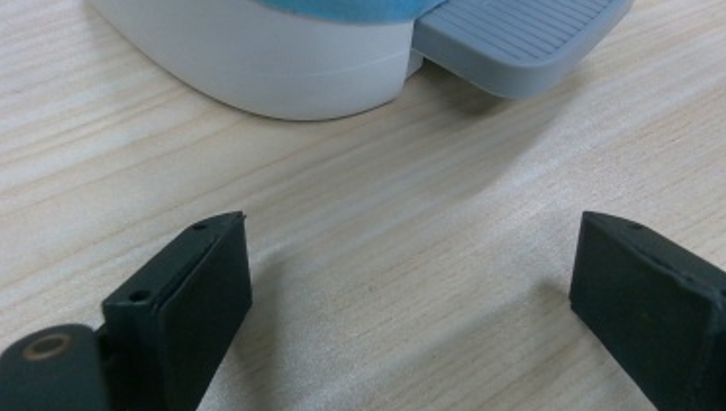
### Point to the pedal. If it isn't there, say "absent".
(528, 26)

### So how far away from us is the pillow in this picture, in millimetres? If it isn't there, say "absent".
absent

